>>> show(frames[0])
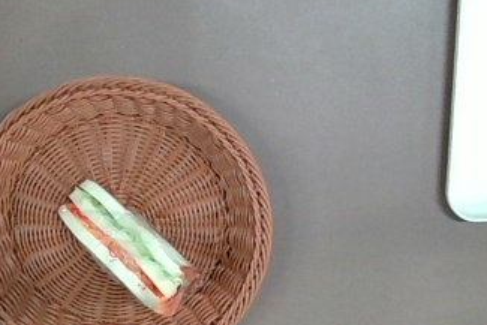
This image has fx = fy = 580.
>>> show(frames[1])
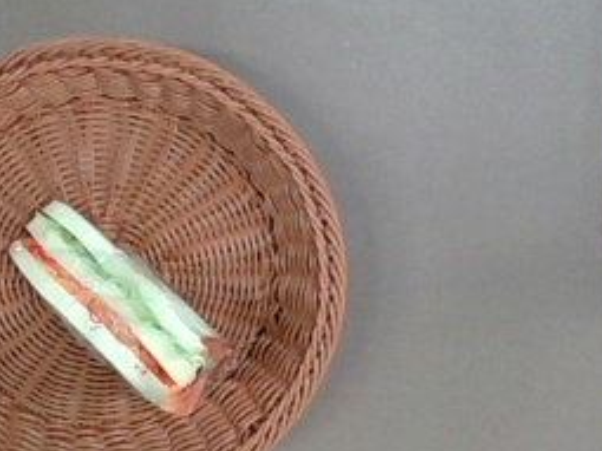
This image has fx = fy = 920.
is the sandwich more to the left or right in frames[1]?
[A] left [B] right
A

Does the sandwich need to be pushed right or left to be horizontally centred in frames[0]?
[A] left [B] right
B

